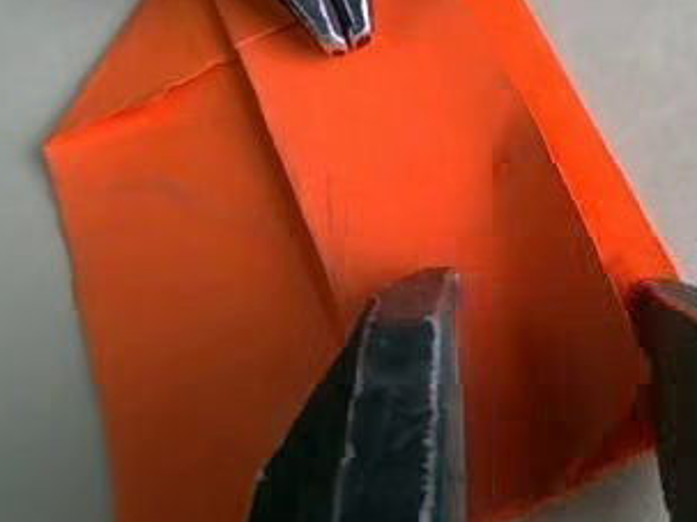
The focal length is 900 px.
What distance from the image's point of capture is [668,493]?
9.0cm

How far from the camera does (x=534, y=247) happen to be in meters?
0.111

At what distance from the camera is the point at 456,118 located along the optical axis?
122 millimetres

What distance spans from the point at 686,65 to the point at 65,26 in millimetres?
98

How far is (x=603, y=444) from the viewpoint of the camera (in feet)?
0.327

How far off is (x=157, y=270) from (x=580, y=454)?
2.47 inches

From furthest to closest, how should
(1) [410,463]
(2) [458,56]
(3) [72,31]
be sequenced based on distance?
(3) [72,31], (2) [458,56], (1) [410,463]

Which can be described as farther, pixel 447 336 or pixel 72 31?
pixel 72 31

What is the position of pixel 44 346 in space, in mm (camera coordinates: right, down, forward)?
(-41, 11, 131)

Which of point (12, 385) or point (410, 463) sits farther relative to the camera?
point (12, 385)

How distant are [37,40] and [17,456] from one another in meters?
0.066

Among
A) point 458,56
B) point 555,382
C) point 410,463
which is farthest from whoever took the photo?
point 458,56

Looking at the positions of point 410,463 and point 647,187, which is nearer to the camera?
point 410,463

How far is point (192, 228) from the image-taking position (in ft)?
0.425

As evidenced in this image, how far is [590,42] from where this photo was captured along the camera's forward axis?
0.391 ft

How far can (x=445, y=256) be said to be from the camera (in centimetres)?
11.5

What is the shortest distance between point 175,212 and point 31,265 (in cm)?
2.2

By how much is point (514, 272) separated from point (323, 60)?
1.74 inches

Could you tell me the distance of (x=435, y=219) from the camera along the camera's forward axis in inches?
4.63

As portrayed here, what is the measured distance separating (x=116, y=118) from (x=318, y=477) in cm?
8.8

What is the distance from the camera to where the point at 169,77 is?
5.51 inches

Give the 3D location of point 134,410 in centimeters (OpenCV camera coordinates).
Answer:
(-2.7, 1.9, 12.4)

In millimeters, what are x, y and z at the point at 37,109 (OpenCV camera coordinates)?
(-47, -24, 146)
